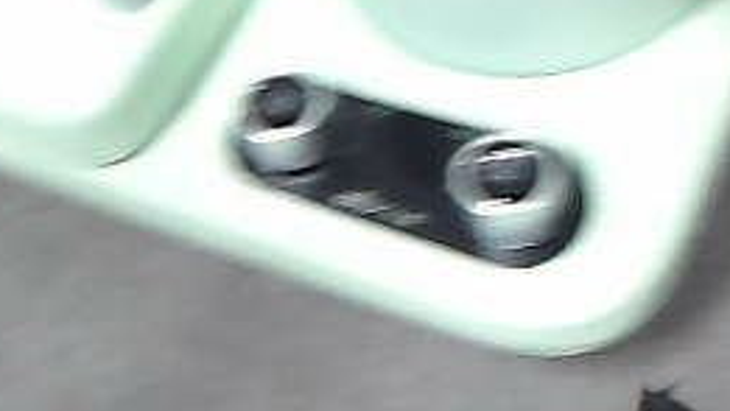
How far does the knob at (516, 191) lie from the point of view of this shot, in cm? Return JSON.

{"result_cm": 39.8}

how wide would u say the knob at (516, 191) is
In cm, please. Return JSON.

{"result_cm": 3.7}

